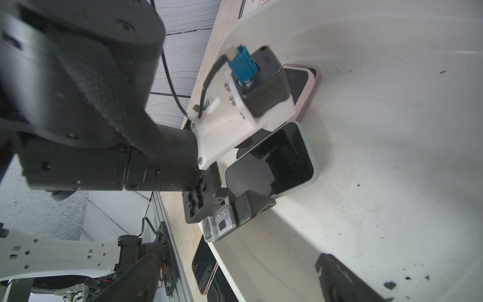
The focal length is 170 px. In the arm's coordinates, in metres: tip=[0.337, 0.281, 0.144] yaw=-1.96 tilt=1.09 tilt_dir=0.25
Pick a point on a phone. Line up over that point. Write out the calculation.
Phone: pixel (277, 162)
Where the gripper would land: (334, 241)
Error right in the image: about -0.043 m
Error up in the image: about 0.084 m
Image right, in the arm's axes = (cos(yaw), sin(yaw)) = (cos(-1.96), sin(-1.96)) = (-0.379, -0.925)
Image up, in the arm's axes = (-sin(yaw), cos(yaw)) = (0.925, -0.379)
Move = error right * image right + error up * image up = -0.043 * (-0.379, -0.925) + 0.084 * (0.925, -0.379) = (0.094, 0.008) m
Goal = tip + move = (0.337, 0.281) + (0.094, 0.008) = (0.431, 0.289) m
Length of the move = sqrt(0.094^2 + 0.008^2) = 0.094 m
Lined up before moving (within 0.02 m)? 0.094 >= 0.02, so no
